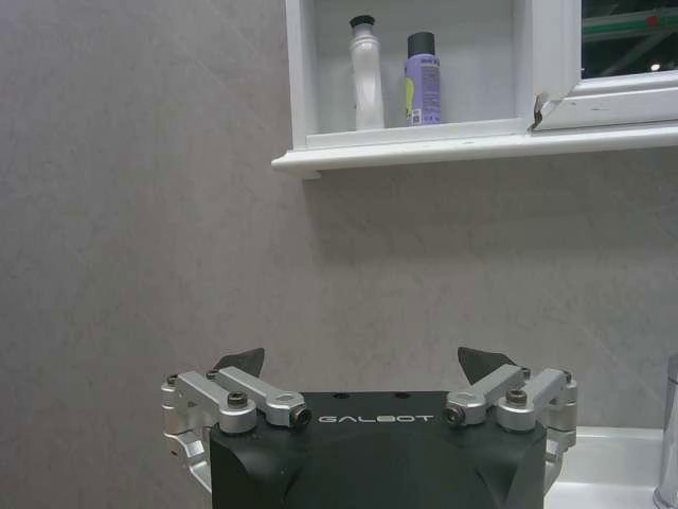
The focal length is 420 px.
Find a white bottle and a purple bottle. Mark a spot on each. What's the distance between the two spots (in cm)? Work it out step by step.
White bottle: pixel (364, 73), depth ~ 49.9 cm
Purple bottle: pixel (422, 77), depth ~ 49.2 cm
Difference across the image ~ 6.8 cm
Depth difference = 49.9 - 49.2 = 0.7 cm
Distance = sqrt(difference across the image**2 + depth difference**2) = sqrt(6.8**2 + 0.7**2) = 6.8 cm
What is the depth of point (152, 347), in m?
0.66
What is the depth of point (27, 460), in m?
0.71
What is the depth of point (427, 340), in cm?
58.3
